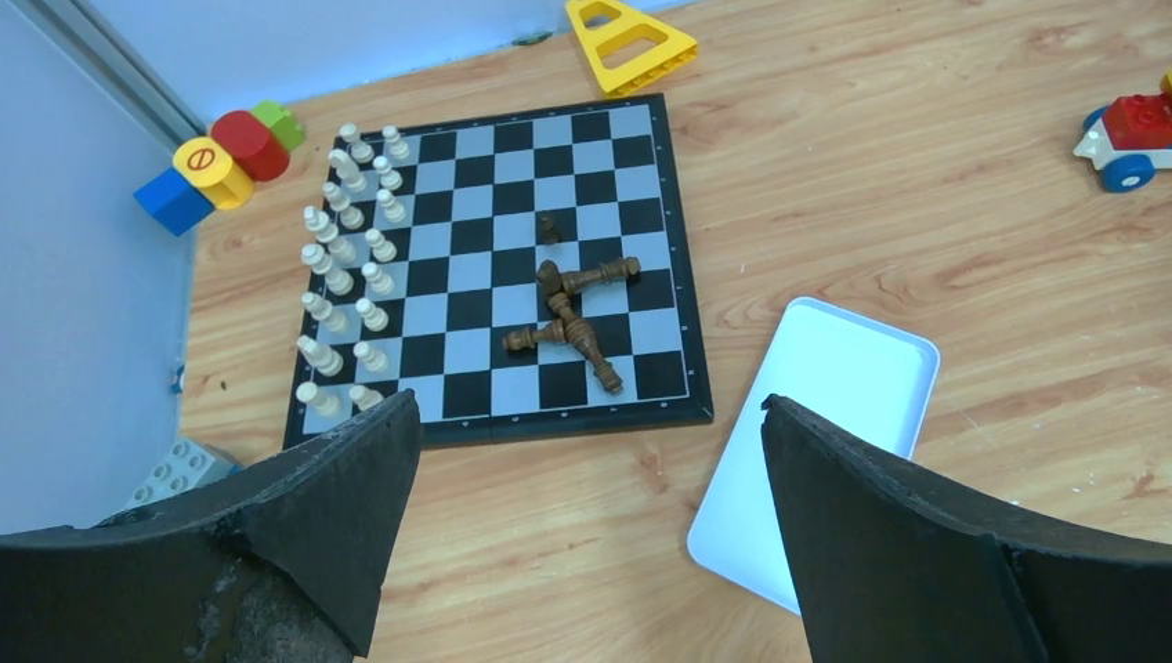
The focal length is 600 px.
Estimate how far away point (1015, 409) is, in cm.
36.9
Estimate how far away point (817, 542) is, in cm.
11.3
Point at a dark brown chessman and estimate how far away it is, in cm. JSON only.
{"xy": [617, 270], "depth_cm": 41.3}
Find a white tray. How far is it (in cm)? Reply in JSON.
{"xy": [847, 365], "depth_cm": 38.9}
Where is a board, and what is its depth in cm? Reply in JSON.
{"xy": [571, 162], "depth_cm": 47.2}
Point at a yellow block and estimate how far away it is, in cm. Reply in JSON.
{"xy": [205, 165], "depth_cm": 49.2}
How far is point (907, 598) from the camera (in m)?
0.081
